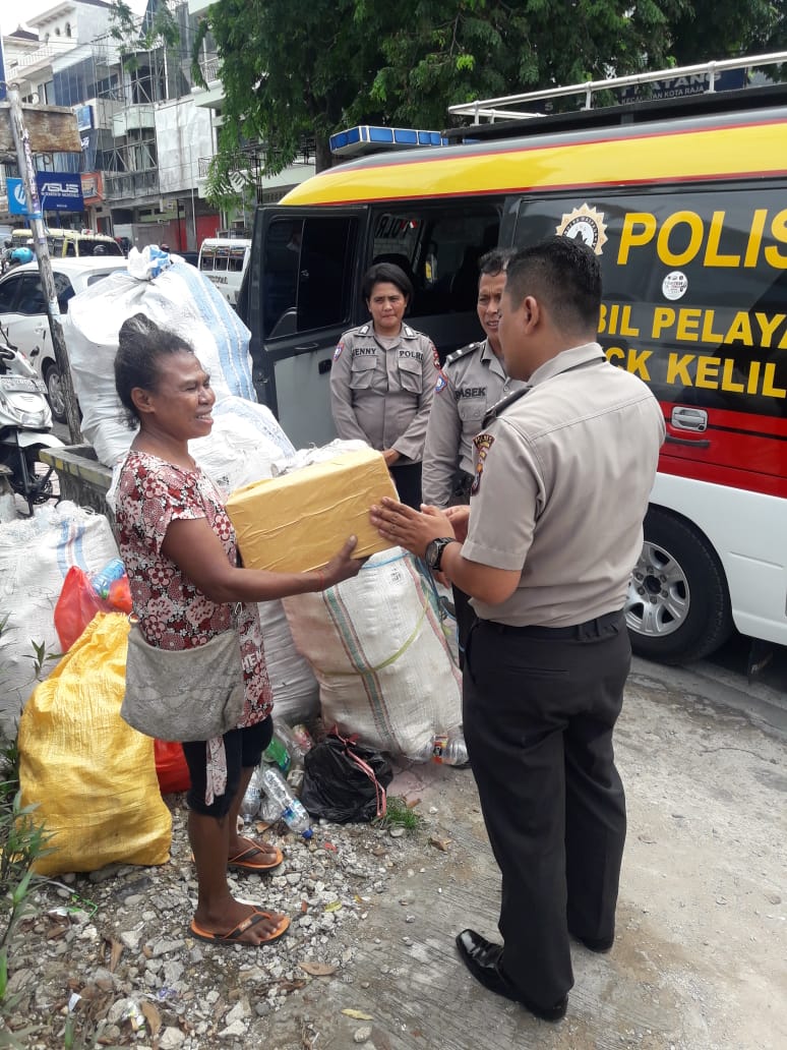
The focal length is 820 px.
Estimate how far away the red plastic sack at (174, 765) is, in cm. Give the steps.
Edge pixels: (167, 742), (176, 794)
Actual span ≈ 17.5 cm
Apparent span = √((176 − 167)² + (794 − 742)²) = 53 px
Depth = focal length × actual span ÷ apparent span = 820 × 17.5 ÷ 53 = 270.8 cm
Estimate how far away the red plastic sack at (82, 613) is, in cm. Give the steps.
Edge pixels: (104, 600), (59, 646)
Actual span ≈ 24.1 cm
Apparent span = √((104 − 59)² + (646 − 600)²) = 64 px
Depth = focal length × actual span ÷ apparent span = 820 × 24.1 ÷ 64 = 308.8 cm
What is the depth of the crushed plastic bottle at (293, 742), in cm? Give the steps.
Edge pixels: (284, 721), (284, 769)
Actual span ≈ 17.7 cm
Apparent span = 769 − 721 = 48 px
Depth = focal length × actual span ÷ apparent span = 820 × 17.7 ÷ 48 = 302.4 cm
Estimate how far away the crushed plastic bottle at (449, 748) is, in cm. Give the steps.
Edge pixels: (428, 751), (467, 751)
Actual span ≈ 14.0 cm
Apparent span = 467 − 428 = 39 px
Depth = focal length × actual span ÷ apparent span = 820 × 14.0 ÷ 39 = 294.4 cm
